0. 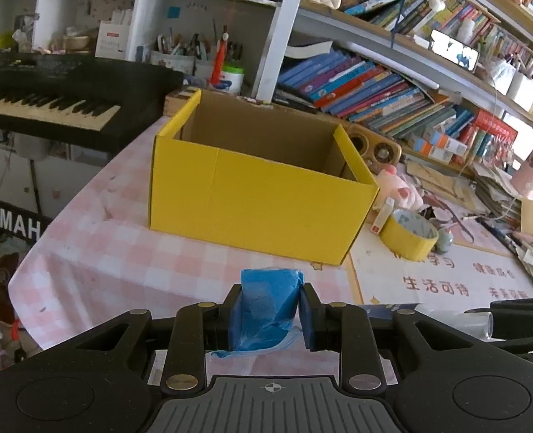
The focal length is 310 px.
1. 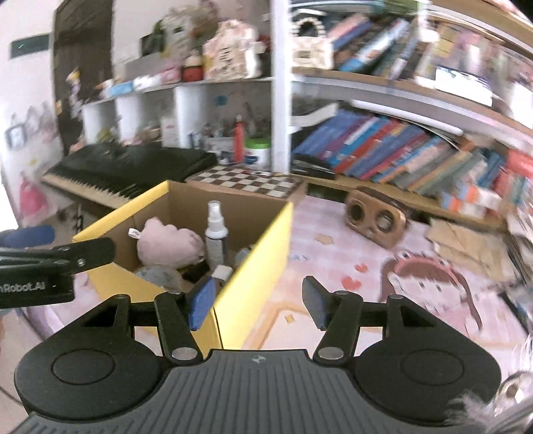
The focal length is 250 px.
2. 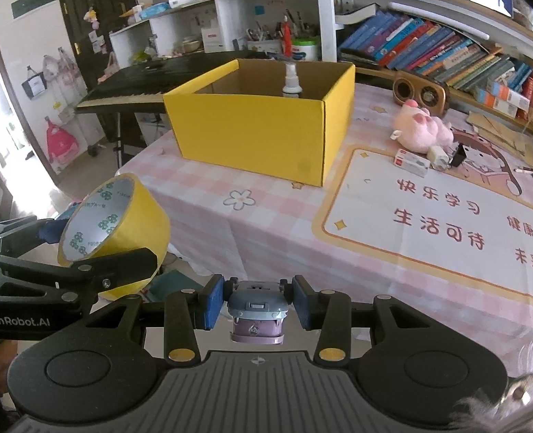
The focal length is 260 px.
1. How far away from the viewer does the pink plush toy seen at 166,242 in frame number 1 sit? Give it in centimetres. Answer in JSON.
{"value_cm": 36.4}
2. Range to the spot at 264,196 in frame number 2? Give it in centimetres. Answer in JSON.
{"value_cm": 32.3}
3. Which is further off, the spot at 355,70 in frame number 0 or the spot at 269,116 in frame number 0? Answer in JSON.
{"value": "spot at 355,70 in frame number 0"}
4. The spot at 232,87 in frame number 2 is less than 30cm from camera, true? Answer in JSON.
{"value": false}
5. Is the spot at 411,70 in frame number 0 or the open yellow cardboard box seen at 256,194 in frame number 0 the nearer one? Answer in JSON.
{"value": "open yellow cardboard box seen at 256,194 in frame number 0"}
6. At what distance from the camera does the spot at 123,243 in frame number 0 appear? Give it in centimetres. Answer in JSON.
{"value_cm": 31.7}
